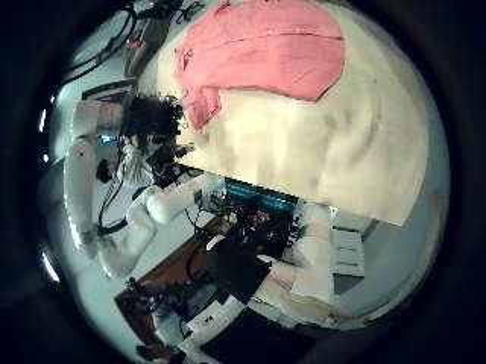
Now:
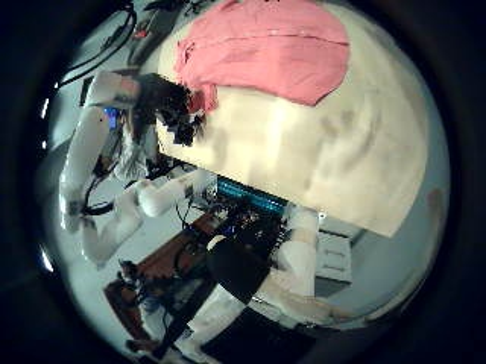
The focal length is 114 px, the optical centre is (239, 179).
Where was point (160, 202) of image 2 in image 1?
[170, 208]
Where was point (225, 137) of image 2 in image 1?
[230, 139]
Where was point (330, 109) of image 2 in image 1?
[332, 104]
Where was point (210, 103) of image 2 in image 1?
[213, 107]
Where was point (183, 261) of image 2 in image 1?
[195, 266]
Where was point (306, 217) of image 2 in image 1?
[317, 213]
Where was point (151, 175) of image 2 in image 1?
[158, 182]
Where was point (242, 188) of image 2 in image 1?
[251, 189]
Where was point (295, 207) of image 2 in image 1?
[306, 203]
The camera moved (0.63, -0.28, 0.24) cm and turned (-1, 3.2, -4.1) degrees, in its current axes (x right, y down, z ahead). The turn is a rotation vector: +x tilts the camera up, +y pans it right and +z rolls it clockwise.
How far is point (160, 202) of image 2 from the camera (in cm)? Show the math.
In image 1: (170, 208)
Lens distortion: too large to triangulate
Depth ~ 32.5 cm
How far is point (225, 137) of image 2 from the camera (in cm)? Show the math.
In image 1: (230, 139)
Lens distortion: small
Corrected for the turn = (230, 139) rotated by (1, -3.2, 4.1) degrees = (226, 136)
Disparity in x = 226 - 225 = 1 px, too small to triangulate
Depth ~ 36.3 cm
